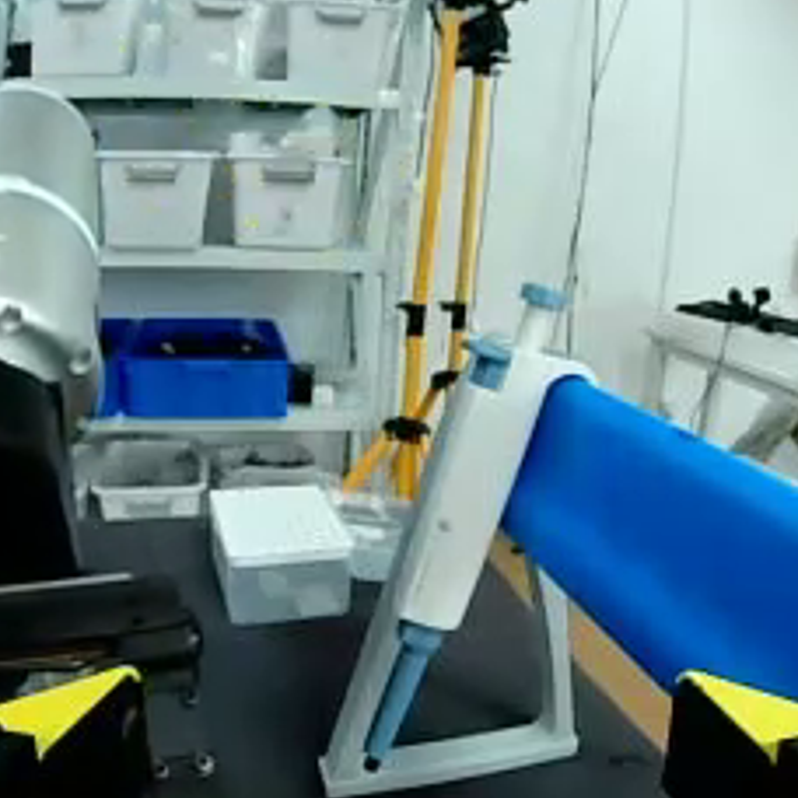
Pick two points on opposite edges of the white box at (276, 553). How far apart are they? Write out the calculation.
Physical span ≈ 10.6 cm
Endpoints: (215, 559), (347, 547)
Span in pixels = √((347 - 215)² + (559 - 547)²) = 133 px
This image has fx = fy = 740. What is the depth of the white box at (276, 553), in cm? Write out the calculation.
Distance = focal length × physical span / span in pixels = 740 × 10.6 / 133 = 59.0 cm
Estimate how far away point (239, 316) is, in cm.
231.1
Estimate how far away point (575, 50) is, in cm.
239.1
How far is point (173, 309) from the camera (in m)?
2.243
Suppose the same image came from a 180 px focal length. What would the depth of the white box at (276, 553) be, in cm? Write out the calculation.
Distance = focal length × physical span / span in pixels = 180 × 10.6 / 133 = 14.3 cm
